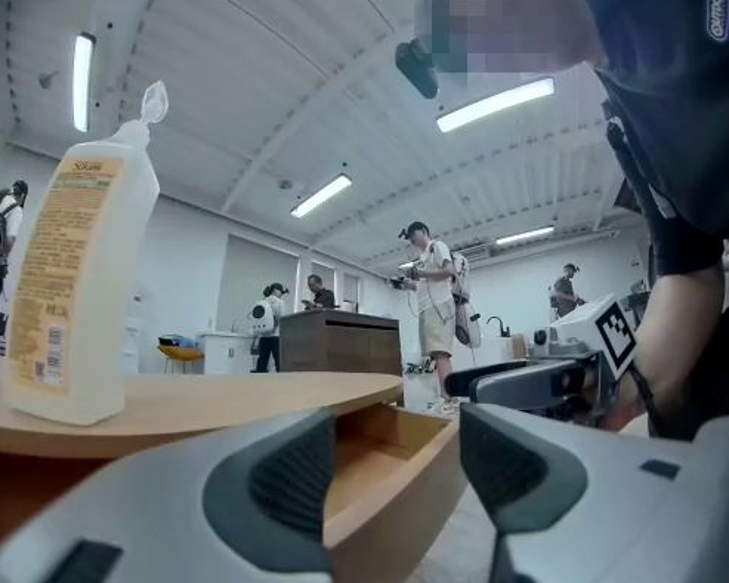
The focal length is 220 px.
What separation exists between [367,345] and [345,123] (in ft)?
7.577

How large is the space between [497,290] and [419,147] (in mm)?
3579

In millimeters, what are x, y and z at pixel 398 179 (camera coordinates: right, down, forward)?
(457, -1615, 3007)

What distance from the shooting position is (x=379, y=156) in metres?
2.590

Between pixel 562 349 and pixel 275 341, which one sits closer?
pixel 562 349

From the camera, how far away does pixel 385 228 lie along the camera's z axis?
14.120ft

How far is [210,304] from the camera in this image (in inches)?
121.20

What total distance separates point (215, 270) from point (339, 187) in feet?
7.500

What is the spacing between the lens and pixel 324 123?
2.129m

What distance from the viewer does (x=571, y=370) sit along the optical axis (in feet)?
0.425

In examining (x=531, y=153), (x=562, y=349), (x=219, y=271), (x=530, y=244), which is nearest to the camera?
(x=562, y=349)

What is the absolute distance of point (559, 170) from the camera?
2347mm

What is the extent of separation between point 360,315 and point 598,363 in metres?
1.276

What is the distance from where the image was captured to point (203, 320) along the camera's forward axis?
2.942 m

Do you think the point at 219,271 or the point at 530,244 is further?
the point at 530,244

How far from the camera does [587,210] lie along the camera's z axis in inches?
113.71

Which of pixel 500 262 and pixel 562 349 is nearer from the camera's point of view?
pixel 562 349

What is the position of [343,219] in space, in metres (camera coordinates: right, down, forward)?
(-0.391, -1.306, 4.006)

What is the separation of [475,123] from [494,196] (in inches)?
59.97

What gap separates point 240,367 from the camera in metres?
2.770

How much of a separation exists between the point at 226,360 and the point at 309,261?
2649mm

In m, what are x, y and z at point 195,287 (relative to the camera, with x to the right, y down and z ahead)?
(-2.477, -0.071, 2.951)

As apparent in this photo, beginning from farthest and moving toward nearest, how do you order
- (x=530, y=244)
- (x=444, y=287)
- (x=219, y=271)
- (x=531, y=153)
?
(x=530, y=244), (x=219, y=271), (x=531, y=153), (x=444, y=287)
